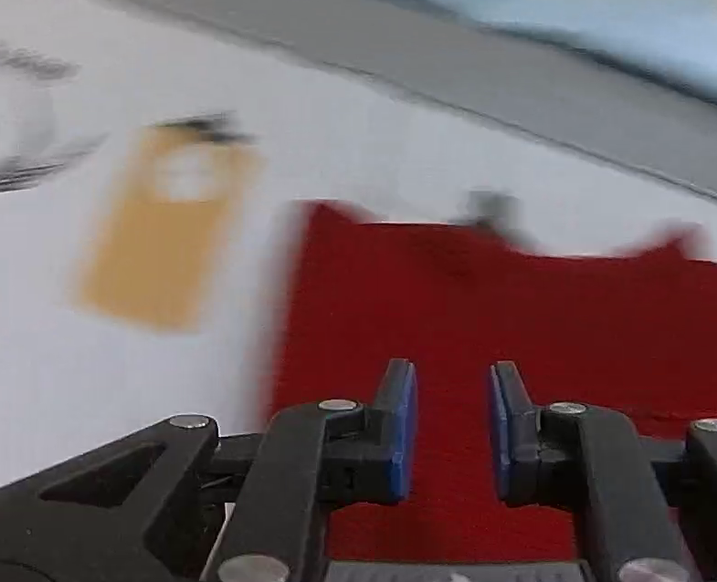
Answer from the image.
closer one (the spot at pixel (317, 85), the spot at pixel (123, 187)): the spot at pixel (123, 187)
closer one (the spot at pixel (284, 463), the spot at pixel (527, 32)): the spot at pixel (284, 463)
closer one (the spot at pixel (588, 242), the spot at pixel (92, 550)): the spot at pixel (92, 550)
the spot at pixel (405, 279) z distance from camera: 32 cm
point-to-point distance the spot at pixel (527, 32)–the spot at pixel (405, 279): 25 cm
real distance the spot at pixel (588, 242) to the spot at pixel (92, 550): 35 cm
